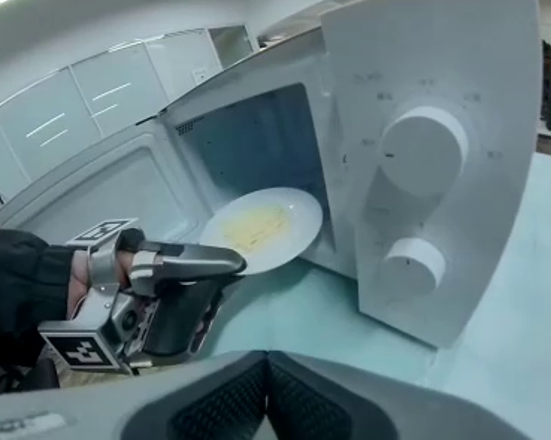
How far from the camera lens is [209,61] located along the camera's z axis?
9.993ft

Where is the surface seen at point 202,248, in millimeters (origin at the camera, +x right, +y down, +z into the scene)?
(-71, 27, 208)

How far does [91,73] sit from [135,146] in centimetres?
314.5

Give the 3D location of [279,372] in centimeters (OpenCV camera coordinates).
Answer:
(0.2, 6.5, 8.4)

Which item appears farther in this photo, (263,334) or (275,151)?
(275,151)

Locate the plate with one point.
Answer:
[263,225]

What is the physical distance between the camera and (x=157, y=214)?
1.212 ft

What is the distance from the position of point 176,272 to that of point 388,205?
179mm

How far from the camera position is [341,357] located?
0.189m

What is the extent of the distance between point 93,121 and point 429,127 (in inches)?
130.66

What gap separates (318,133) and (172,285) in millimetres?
196

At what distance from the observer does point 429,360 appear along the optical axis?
0.158m

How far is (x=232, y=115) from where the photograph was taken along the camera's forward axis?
0.411 meters

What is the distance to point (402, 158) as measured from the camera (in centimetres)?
9.7

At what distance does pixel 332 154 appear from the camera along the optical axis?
17.8cm

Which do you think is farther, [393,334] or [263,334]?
[263,334]

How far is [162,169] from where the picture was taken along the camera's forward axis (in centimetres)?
34.8

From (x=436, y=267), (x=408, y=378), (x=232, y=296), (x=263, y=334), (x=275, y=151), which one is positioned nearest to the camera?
(x=436, y=267)
